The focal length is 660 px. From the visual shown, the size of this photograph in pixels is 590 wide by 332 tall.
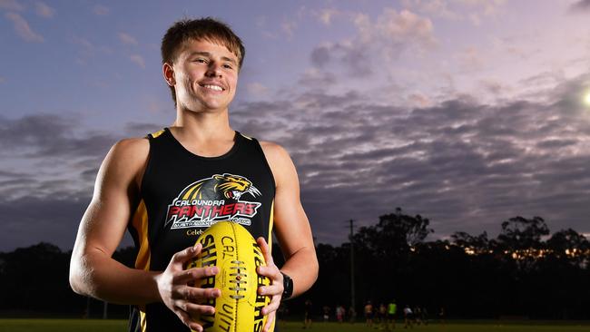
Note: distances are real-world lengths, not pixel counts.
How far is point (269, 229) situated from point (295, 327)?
43428mm

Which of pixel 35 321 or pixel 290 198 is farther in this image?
pixel 35 321

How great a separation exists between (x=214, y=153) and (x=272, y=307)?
1.14 m

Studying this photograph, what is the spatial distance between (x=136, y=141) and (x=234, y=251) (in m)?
1.16

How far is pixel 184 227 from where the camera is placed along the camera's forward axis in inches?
147

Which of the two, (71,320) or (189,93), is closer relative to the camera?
(189,93)

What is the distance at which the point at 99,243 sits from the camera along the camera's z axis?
373 centimetres

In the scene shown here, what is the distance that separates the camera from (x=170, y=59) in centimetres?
424

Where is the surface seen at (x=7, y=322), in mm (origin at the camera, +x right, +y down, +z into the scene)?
(-22535, 12282, 51438)

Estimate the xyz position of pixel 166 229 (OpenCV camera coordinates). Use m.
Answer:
(-0.73, 0.37, 3.75)

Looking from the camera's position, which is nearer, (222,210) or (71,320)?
(222,210)

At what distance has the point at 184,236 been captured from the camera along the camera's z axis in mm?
3719

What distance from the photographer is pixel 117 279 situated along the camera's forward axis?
11.4 ft

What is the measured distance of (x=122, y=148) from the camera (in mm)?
3926

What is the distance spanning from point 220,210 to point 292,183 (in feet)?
2.23

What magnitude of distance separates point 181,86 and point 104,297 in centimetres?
134

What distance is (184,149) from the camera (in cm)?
398

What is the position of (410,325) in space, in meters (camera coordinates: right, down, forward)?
(8.60, 11.84, 48.72)

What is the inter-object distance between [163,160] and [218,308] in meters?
1.13

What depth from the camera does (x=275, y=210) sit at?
13.8 feet

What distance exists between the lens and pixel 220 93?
13.2 ft
